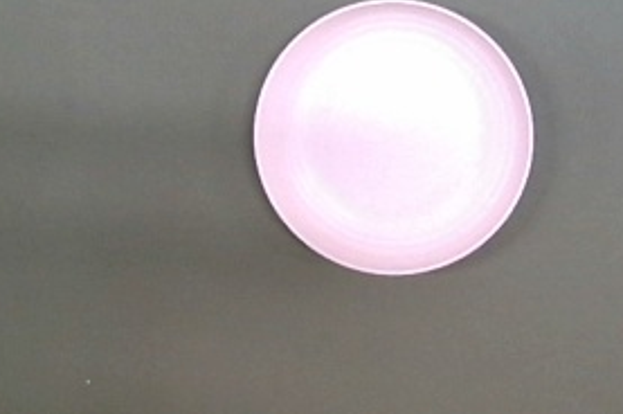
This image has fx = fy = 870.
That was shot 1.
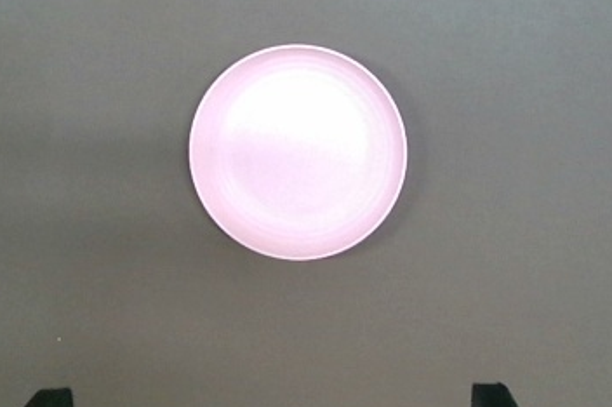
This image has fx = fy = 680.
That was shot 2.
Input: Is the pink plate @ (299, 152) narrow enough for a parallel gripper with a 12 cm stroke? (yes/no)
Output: No.
